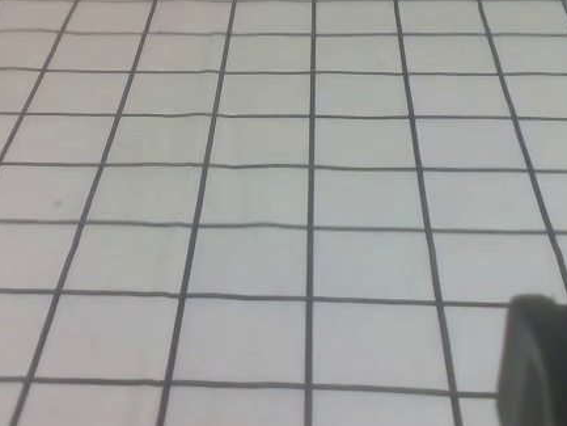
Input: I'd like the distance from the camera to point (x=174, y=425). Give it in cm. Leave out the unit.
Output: 25.3
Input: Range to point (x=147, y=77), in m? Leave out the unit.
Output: 0.402
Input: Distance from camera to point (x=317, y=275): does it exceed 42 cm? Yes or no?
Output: No.
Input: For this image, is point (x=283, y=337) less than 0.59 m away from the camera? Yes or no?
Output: Yes.
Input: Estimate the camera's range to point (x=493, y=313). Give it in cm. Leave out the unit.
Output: 28.6
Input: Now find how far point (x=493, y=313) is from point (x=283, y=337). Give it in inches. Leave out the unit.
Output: 3.0
